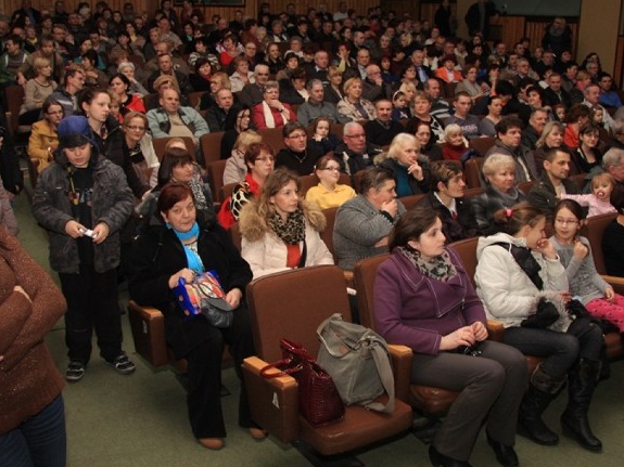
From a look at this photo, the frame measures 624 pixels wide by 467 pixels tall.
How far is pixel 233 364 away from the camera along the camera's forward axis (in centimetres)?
369

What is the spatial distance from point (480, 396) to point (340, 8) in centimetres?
1453

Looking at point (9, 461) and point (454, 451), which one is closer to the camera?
point (9, 461)

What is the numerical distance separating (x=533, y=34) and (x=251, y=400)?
13.5m

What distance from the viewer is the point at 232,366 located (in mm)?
3962

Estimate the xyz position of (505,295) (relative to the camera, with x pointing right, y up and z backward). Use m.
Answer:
(0.94, -0.30, -3.46)

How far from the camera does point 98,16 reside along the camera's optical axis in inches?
481

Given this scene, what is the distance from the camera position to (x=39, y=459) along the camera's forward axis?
2072 mm

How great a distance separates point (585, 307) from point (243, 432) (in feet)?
6.18

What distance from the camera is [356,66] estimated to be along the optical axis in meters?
10.9

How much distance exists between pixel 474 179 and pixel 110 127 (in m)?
2.73

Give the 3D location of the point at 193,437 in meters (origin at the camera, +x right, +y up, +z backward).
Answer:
(-0.56, -0.97, -3.39)

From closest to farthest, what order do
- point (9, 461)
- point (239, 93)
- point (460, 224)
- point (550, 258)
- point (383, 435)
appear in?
point (9, 461) → point (383, 435) → point (550, 258) → point (460, 224) → point (239, 93)

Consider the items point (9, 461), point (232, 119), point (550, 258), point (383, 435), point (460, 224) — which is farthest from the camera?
point (232, 119)

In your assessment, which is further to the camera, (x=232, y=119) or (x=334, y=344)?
(x=232, y=119)

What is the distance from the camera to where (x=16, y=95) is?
308 inches

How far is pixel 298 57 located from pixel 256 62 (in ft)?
2.62

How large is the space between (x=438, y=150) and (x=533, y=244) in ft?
8.52

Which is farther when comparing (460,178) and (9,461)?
(460,178)

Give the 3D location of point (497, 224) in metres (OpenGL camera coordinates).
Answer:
(1.05, 0.05, -4.05)

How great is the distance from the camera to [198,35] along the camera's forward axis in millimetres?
11528

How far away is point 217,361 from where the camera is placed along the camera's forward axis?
128 inches

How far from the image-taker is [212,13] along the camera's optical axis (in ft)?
47.5
